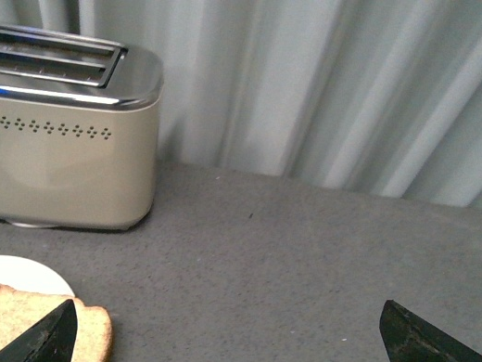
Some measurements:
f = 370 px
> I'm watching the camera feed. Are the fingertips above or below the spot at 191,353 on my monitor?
above
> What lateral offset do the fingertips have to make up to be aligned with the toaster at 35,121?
left 15.4 cm
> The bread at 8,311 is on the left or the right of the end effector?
left
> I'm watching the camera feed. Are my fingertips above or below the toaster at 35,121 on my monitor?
below
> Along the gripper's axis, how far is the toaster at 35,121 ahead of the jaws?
26.9 cm
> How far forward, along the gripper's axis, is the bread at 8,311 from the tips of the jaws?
18.3 cm
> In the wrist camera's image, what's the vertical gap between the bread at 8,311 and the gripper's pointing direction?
down 17.1 cm
